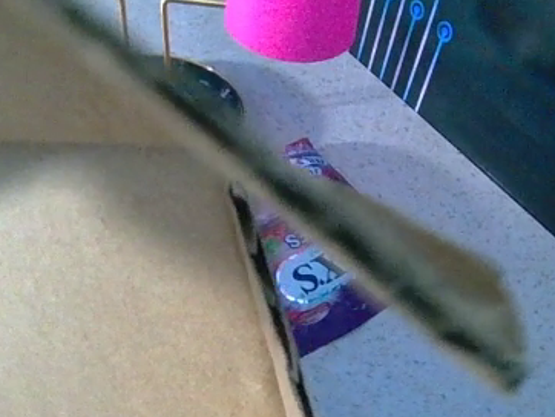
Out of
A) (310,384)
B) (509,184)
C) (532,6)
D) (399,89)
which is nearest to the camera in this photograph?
(310,384)

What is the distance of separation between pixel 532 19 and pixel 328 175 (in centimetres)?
19.1

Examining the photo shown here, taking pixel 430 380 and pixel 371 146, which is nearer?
pixel 430 380

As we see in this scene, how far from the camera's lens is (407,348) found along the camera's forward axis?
39.9 centimetres

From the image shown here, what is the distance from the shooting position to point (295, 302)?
38.6 cm

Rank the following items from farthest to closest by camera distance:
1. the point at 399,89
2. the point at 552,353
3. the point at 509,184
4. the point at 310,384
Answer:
the point at 399,89 → the point at 509,184 → the point at 552,353 → the point at 310,384

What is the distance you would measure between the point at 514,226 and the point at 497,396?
0.163 meters

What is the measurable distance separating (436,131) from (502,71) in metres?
0.096

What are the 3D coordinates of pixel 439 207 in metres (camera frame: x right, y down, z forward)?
(0.135, -0.001, 0.493)

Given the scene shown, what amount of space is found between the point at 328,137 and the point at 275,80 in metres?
0.090

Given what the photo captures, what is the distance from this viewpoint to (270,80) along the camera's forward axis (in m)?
0.589

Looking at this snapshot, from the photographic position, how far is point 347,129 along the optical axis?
551 millimetres

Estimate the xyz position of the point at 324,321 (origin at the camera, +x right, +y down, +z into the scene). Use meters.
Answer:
(0.031, 0.075, 0.394)

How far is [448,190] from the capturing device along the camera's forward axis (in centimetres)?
50.9

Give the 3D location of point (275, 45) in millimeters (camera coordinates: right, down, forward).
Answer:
(-1, -95, 363)

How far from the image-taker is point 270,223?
42.9 cm

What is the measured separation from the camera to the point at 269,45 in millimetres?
365

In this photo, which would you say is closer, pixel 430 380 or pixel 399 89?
pixel 430 380

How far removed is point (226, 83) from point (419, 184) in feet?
0.627

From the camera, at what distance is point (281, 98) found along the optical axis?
57.2 cm

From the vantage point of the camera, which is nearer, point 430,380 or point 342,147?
point 430,380

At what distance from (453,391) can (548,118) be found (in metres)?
0.226

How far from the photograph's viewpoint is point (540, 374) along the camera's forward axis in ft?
1.288
